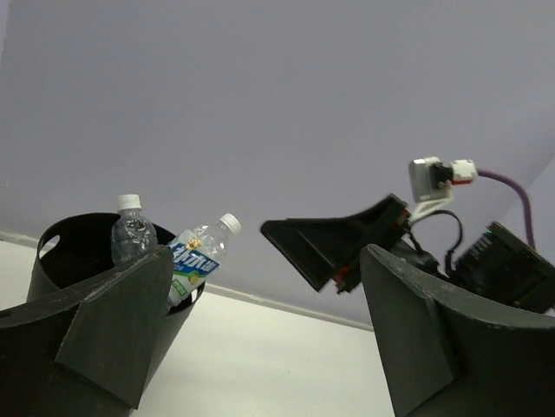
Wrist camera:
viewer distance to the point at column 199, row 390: 58.5 centimeters.
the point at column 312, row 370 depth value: 76.1 centimeters.
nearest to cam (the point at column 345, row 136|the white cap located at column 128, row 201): The white cap located at column 128, row 201.
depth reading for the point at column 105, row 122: 63.1 centimeters.
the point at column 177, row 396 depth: 55.6 centimeters.
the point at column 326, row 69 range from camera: 65.7 centimeters.
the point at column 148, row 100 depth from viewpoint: 62.7 centimeters.
